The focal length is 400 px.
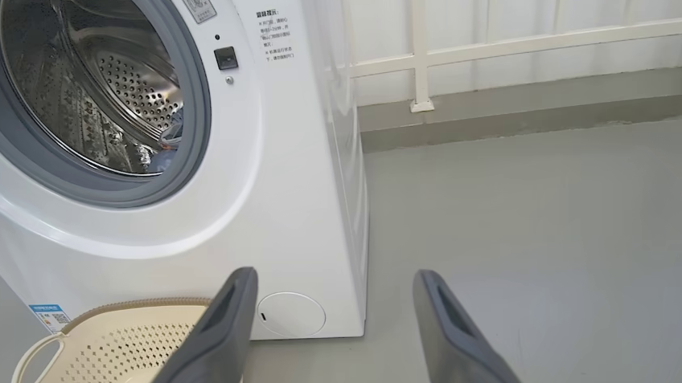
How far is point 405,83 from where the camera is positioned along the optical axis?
133.2 cm

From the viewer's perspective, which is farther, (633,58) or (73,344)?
(633,58)

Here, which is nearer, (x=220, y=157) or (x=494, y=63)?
(x=220, y=157)

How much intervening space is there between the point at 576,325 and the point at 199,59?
24.95 inches

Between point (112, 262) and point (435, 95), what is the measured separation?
1152 mm

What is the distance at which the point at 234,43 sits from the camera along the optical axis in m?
0.414

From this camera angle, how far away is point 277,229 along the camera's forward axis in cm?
51.5

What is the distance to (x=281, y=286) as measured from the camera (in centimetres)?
56.8

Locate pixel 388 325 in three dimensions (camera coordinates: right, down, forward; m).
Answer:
(0.079, 0.223, 0.653)

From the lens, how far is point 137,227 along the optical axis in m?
0.551

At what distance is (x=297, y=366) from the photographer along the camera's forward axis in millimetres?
605

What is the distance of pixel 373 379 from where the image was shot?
0.567m

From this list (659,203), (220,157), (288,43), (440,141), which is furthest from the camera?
(440,141)

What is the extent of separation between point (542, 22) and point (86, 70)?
1.213 meters

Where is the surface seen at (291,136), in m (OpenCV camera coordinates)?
(-0.056, -0.061, 0.447)

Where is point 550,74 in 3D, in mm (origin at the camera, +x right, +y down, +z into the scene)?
(687, -385, 1351)

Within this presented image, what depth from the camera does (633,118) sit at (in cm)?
118.8

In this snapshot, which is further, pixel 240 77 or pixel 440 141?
pixel 440 141

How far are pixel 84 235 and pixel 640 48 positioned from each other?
5.244 feet

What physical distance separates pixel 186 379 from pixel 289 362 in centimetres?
60.3

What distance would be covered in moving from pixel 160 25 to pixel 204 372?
1.386ft

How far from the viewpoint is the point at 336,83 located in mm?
536

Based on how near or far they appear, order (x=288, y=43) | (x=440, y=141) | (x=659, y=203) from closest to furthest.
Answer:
(x=288, y=43) → (x=659, y=203) → (x=440, y=141)
